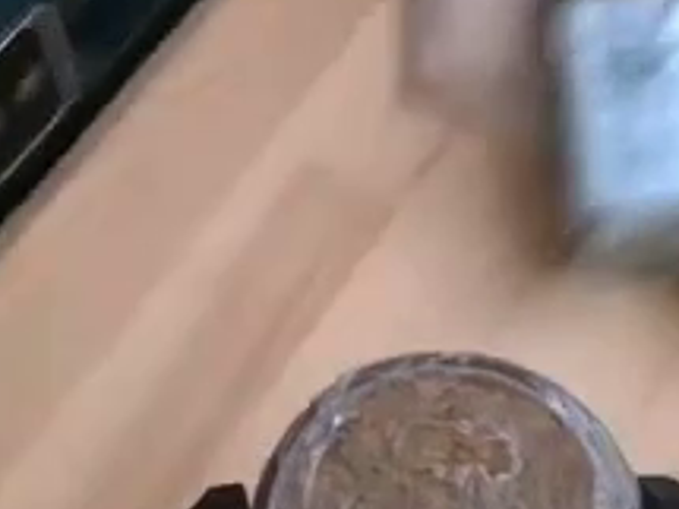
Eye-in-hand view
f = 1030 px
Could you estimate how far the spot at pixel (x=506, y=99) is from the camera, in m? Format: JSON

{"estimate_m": 0.338}

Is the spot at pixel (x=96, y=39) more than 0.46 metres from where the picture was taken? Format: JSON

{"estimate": false}

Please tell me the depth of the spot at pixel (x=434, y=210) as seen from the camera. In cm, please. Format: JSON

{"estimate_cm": 32.9}

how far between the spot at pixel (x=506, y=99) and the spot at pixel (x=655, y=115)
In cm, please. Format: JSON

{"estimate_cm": 5.8}

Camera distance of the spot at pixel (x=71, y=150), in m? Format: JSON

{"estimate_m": 0.327}

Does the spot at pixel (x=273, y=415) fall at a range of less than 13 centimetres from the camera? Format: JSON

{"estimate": false}

